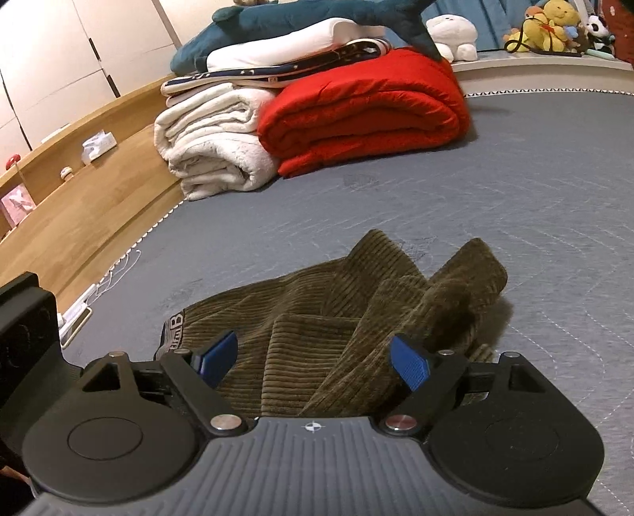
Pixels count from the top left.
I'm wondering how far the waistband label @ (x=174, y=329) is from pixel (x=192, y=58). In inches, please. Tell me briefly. 47.1 in
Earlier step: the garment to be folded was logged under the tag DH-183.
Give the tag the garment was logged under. DH-183
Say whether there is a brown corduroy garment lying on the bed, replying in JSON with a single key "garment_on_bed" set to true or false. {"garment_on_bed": true}
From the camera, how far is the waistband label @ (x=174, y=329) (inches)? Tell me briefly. It's about 17.4 in away.
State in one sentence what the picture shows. A gripper faces a rumpled brown corduroy garment on a grey bed, with folded bedding and plush toys behind it.
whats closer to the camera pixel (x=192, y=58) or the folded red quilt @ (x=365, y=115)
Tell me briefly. Going with the folded red quilt @ (x=365, y=115).
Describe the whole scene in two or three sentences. A crumpled brown corduroy garment lies on a grey quilted bed, with a black gripper with blue parts in the foreground. Behind it, folded white and red bedding is stacked with a dark teal plush toy on top. More soft toys sit along the far edge, and a wooden ledge with a few small items runs along the left.
